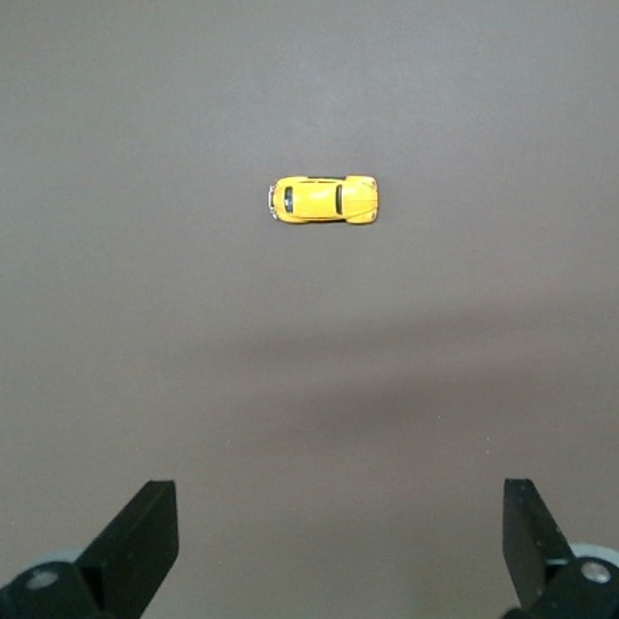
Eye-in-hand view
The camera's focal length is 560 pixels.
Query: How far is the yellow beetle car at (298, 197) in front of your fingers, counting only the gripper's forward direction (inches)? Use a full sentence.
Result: The forward offset of the yellow beetle car at (298, 197) from the gripper's fingertips along the approach axis is 15.5 inches.
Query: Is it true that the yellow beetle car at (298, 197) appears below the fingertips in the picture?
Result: No.
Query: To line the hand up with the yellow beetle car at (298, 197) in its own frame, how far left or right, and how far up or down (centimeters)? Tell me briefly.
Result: Move 6.9 centimeters left and 11.1 centimeters up.
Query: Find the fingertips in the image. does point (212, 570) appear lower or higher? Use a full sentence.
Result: Point (212, 570) is lower in the image.
